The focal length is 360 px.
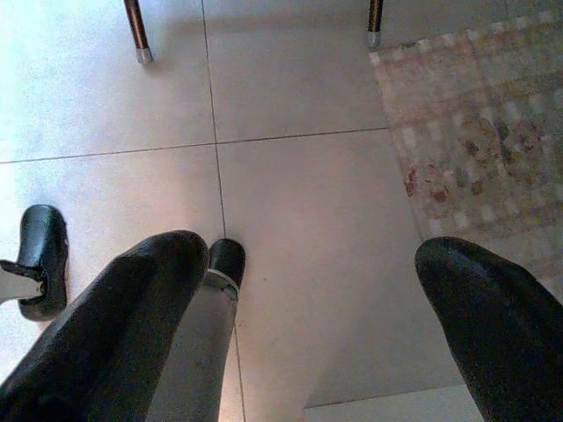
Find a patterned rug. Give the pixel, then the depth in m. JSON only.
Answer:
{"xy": [475, 132], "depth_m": 0.695}

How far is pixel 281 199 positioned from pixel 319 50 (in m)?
0.292

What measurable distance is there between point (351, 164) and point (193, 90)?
32.3 cm

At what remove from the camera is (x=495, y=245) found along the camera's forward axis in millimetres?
697

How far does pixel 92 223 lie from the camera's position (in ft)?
2.072

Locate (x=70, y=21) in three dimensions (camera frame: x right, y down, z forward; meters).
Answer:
(-0.383, -0.346, 0.642)

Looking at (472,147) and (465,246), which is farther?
(472,147)

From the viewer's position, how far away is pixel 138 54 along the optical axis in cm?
62.8

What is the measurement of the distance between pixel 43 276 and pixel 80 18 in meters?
0.465

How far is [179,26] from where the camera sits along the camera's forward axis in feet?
2.135

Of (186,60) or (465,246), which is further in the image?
(186,60)

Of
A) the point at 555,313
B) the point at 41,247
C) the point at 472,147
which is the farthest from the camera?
the point at 472,147

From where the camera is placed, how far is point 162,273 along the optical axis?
0.252ft

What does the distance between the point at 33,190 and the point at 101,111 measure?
0.603ft

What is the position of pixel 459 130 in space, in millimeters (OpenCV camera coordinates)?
(349, -158, 693)

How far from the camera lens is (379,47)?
0.682 m

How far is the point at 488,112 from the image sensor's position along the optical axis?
0.697 m

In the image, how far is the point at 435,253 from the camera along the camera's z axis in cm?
9.6
